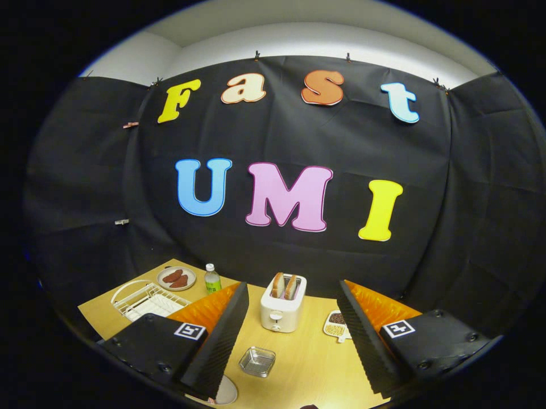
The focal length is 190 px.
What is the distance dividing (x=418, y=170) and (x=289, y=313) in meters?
0.81

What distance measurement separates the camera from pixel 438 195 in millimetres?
601

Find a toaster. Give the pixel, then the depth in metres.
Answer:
(282, 309), 0.441 metres

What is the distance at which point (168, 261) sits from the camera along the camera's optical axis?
0.99m

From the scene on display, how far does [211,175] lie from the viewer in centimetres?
81.2

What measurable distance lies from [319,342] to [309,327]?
0.285 feet

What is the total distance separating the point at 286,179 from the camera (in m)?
0.75

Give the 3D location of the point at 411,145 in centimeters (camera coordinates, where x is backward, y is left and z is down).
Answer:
(-60.2, -58.3, -30.4)

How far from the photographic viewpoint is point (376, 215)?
68.6 cm

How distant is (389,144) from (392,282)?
74.9 cm

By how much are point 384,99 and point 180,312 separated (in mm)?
960

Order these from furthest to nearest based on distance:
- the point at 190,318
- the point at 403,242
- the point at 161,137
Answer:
the point at 161,137 → the point at 403,242 → the point at 190,318

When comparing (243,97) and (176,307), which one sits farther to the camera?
(243,97)

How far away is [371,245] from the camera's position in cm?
70.1

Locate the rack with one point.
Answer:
(145,300)

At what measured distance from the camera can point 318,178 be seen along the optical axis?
714 millimetres

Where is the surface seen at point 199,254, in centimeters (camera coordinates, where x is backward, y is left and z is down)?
(-90.5, 39.8, 29.5)

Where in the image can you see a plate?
[227, 392]

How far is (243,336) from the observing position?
0.45 metres

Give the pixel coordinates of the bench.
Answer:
(302,363)

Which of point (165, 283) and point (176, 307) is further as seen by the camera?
point (165, 283)
